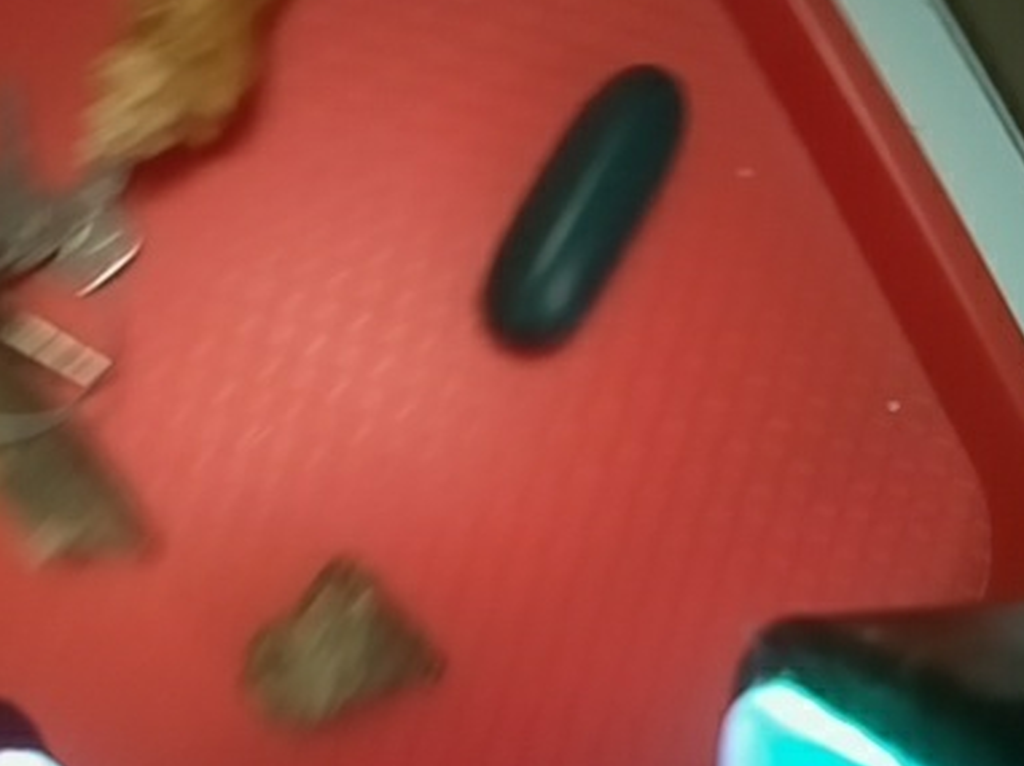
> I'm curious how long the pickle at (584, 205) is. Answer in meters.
Taking its longest dimension, the pickle at (584, 205) measures about 0.079 m.
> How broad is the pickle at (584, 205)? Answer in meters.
Edge to edge, the pickle at (584, 205) spans 0.028 m.
